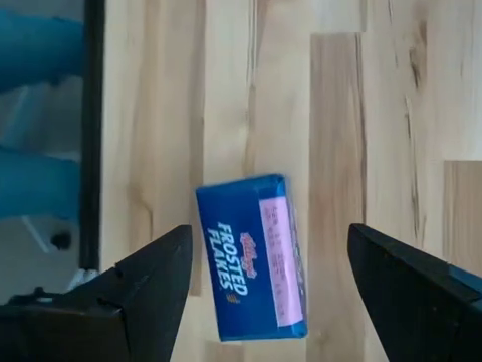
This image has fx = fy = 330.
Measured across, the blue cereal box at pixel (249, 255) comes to 4.1 cm.
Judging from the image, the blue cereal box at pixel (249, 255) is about 7.0 cm long.
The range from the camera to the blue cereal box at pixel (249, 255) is 14.1 cm.
